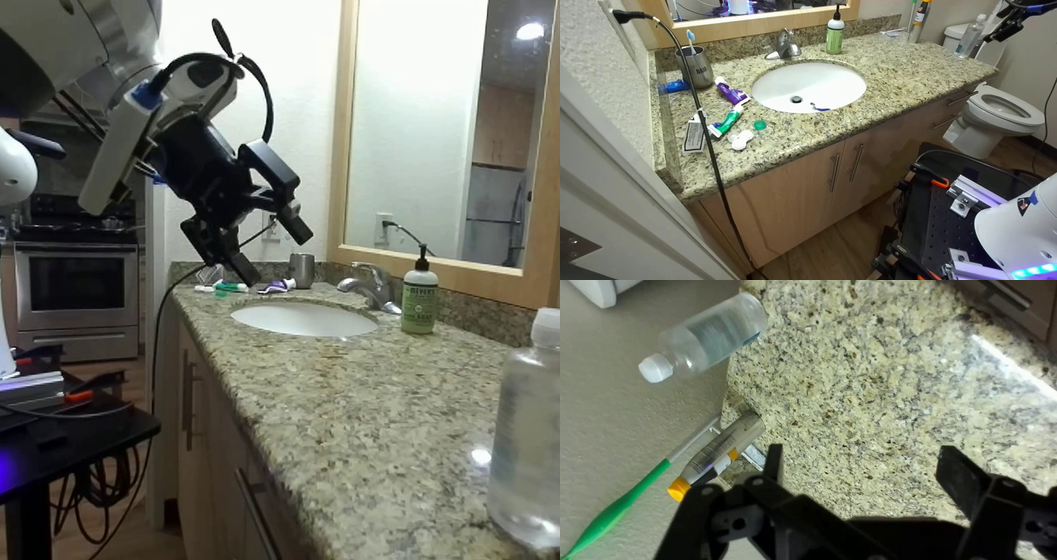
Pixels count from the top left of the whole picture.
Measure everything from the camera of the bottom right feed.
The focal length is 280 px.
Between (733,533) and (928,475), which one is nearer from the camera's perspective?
(733,533)

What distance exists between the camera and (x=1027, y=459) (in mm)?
289

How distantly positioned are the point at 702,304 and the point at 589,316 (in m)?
0.294

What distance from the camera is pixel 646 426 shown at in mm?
675

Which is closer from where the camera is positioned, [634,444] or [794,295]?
[794,295]

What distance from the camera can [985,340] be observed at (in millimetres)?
247

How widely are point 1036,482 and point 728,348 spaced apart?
0.371 m

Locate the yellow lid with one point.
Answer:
[679, 488]

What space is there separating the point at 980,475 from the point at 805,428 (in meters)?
0.360

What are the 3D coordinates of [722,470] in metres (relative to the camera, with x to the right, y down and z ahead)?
(-0.148, 0.083, 0.488)

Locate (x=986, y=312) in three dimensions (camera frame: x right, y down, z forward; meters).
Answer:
(0.147, -0.091, 0.236)

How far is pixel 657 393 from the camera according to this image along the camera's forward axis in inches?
28.17

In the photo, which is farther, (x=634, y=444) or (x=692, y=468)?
(x=634, y=444)

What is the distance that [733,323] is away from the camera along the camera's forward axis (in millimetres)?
336

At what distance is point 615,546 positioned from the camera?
1.887ft

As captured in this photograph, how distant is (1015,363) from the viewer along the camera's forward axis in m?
0.244

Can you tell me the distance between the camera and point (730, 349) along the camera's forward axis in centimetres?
34.5

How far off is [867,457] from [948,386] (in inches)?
6.86

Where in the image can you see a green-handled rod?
(634,492)
